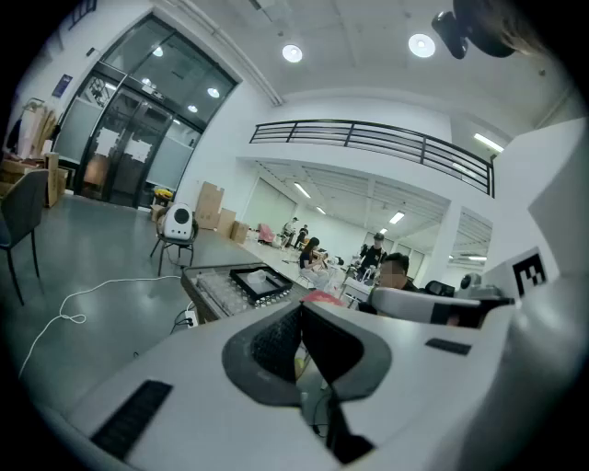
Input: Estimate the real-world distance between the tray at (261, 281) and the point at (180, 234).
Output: Looks like 1.24 meters.
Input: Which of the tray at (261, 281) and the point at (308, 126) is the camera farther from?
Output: The point at (308, 126), I'd say.
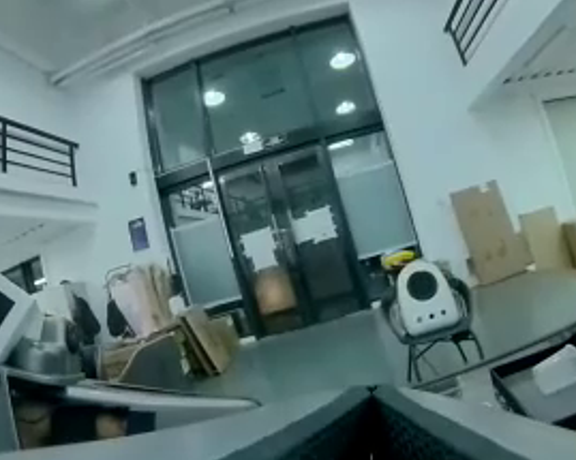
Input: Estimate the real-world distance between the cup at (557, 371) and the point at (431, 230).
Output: Looks like 3.74 meters.
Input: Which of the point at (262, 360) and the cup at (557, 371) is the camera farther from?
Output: The point at (262, 360), I'd say.
